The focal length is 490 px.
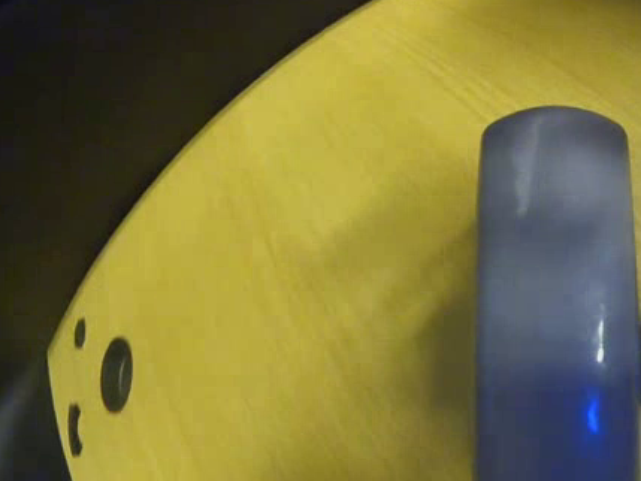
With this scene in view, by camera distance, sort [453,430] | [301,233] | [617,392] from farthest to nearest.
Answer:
[301,233] > [453,430] > [617,392]

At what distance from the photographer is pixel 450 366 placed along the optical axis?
15.8cm

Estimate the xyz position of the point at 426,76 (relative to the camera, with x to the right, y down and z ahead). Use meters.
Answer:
(0.043, -0.095, 0.230)

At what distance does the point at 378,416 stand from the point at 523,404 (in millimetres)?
98

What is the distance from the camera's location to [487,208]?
10.5 centimetres

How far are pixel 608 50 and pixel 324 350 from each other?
0.637 feet

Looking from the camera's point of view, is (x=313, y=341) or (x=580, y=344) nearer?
(x=580, y=344)

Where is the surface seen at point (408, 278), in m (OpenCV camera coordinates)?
(0.034, 0.017, 0.183)

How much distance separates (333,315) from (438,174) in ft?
0.257

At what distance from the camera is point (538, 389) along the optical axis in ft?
0.261

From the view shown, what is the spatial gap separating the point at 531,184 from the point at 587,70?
12.3 cm

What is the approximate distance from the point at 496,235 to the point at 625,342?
0.127 feet

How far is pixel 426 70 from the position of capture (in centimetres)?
23.2

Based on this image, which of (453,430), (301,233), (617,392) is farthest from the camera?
(301,233)

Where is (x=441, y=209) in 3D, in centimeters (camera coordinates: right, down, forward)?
(4.7, -1.4, 18.7)

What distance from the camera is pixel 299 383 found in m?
0.199

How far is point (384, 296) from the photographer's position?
187 mm

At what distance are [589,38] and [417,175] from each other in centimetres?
11.1

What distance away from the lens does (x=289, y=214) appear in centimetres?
24.2

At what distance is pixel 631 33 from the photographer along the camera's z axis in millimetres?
175

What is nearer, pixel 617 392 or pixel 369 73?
pixel 617 392

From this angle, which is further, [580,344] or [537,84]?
[537,84]

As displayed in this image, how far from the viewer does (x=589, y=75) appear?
17.6 cm
